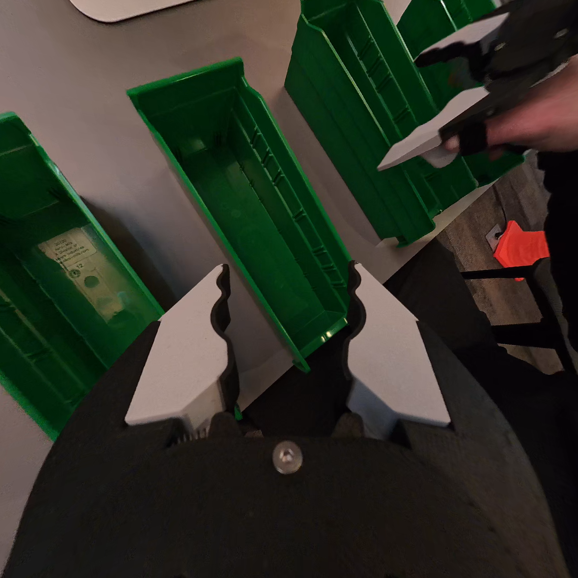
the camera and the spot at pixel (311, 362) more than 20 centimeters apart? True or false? True.
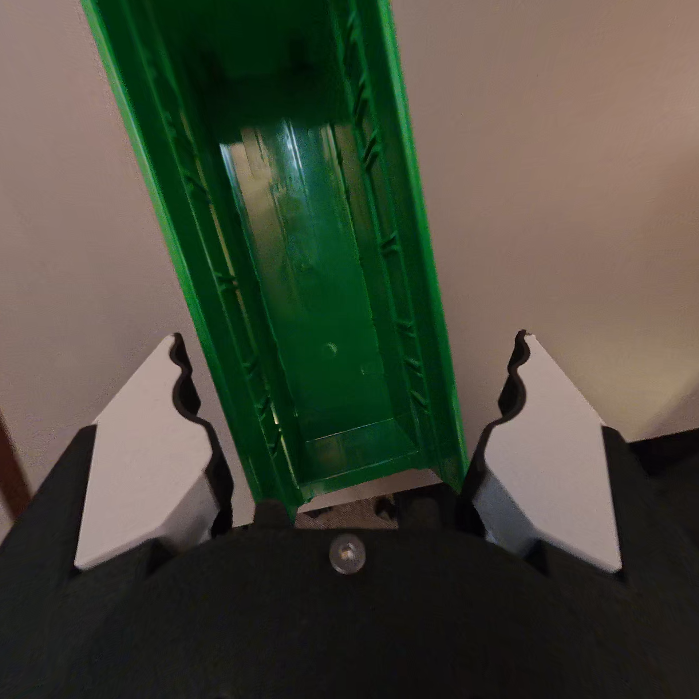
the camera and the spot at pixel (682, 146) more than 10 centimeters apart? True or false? True.
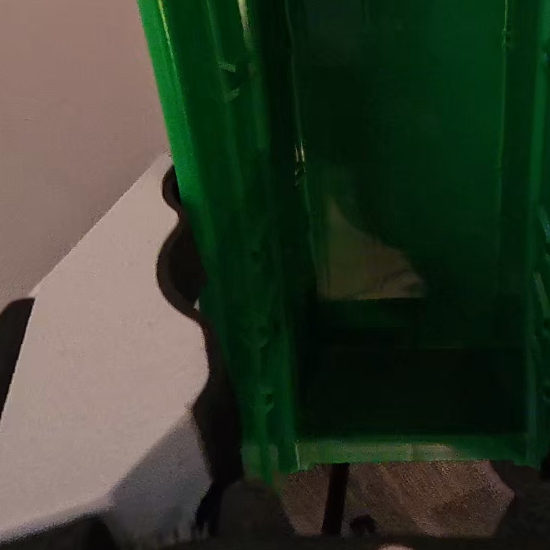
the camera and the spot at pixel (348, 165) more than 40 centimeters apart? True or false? False.
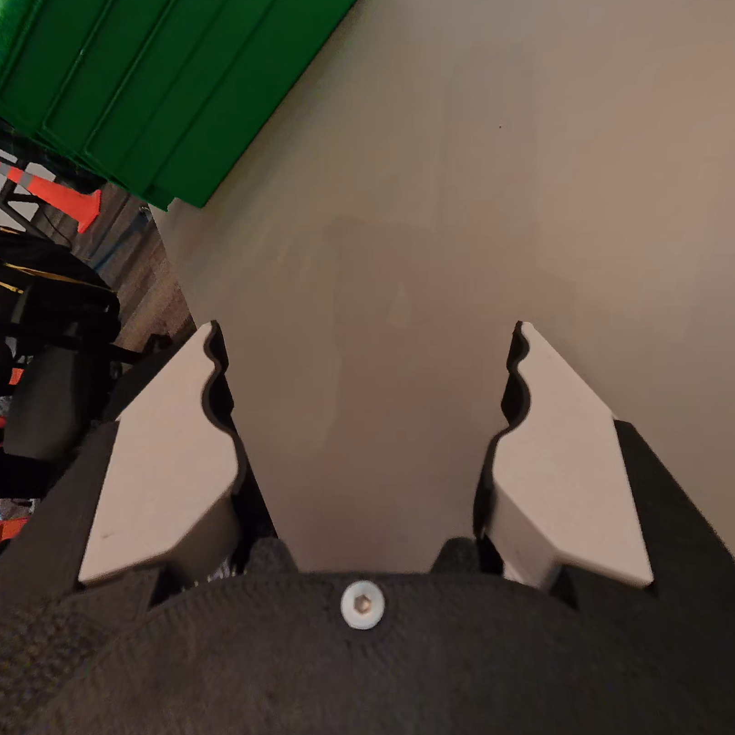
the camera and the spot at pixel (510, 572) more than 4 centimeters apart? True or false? True.
